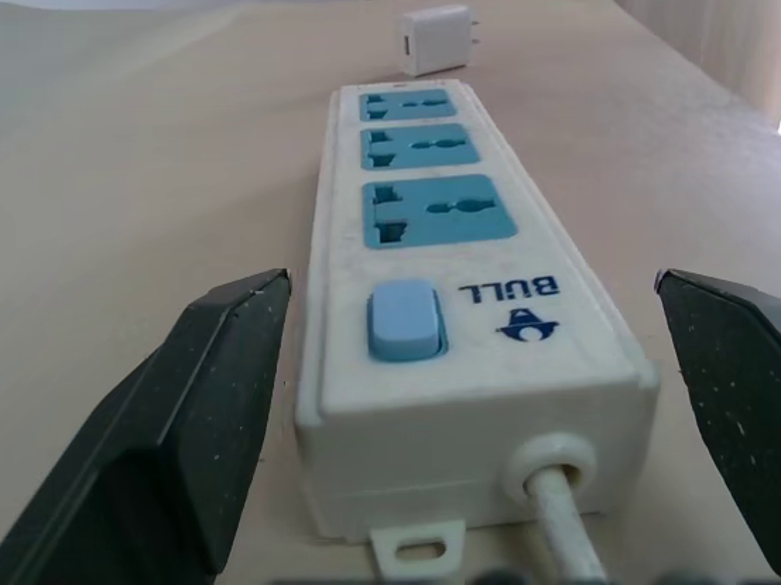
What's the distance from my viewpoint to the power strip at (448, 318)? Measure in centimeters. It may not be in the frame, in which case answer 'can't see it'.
10.0 cm
